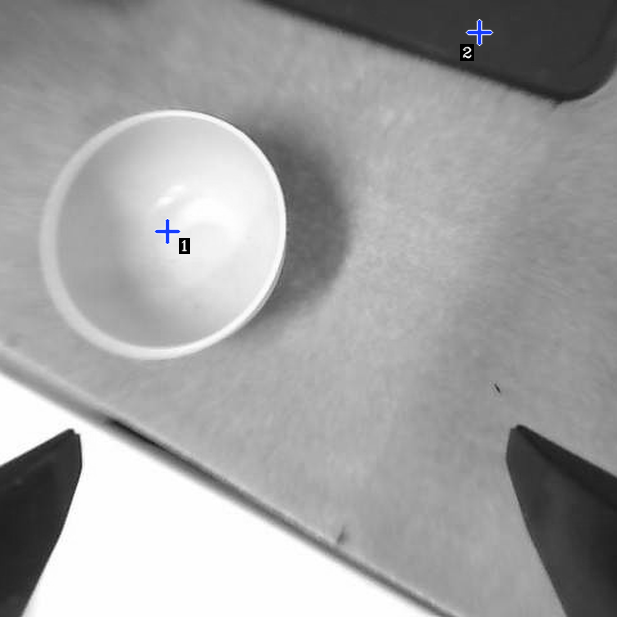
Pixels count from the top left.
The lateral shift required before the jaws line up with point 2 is 9.7 cm to the right.
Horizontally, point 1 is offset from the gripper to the left.
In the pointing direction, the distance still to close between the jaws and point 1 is 21.9 cm.
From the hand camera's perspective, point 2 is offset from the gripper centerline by 9.6 cm up.
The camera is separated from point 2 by 30.9 cm.
